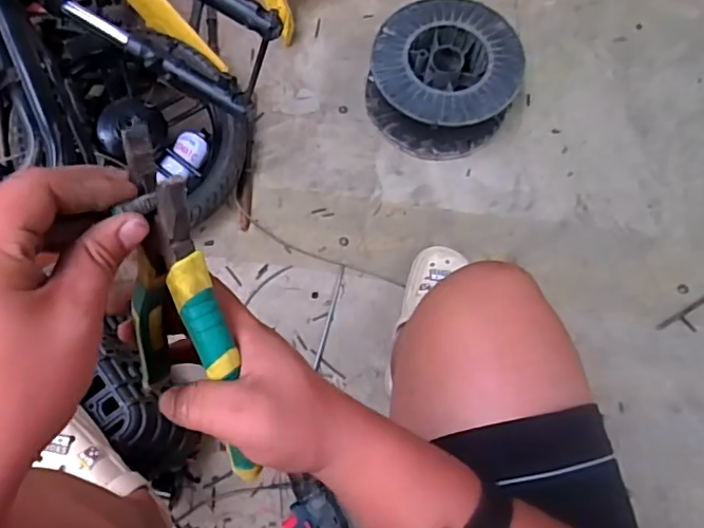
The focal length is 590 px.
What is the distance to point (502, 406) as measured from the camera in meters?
0.42

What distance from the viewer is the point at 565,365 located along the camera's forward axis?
457mm

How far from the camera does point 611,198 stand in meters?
1.20

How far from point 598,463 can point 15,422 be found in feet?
1.31

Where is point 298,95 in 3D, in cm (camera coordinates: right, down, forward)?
(-11.6, -34.3, 122.4)

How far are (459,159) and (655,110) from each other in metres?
0.41

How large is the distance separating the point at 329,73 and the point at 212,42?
0.878ft

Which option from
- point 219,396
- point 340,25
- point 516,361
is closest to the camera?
point 219,396

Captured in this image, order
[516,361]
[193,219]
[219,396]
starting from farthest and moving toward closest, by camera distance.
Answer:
[193,219] > [516,361] > [219,396]

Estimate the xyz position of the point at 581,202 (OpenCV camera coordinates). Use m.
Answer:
(0.432, -0.115, 1.192)

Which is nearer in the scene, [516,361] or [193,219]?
[516,361]

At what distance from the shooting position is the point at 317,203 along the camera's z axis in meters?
1.14

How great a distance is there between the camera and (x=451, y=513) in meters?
0.32

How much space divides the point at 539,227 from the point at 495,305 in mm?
776

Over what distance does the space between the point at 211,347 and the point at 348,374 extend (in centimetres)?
75.9

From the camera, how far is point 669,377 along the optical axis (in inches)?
44.61

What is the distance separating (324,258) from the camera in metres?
1.10

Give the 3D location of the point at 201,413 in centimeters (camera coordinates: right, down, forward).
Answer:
(-7.6, 7.5, 28.6)

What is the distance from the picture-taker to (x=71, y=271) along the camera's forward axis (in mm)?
236

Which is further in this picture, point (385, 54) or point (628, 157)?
point (628, 157)

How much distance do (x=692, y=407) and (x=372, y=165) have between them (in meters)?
0.74

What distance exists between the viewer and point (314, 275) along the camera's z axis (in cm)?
109.1
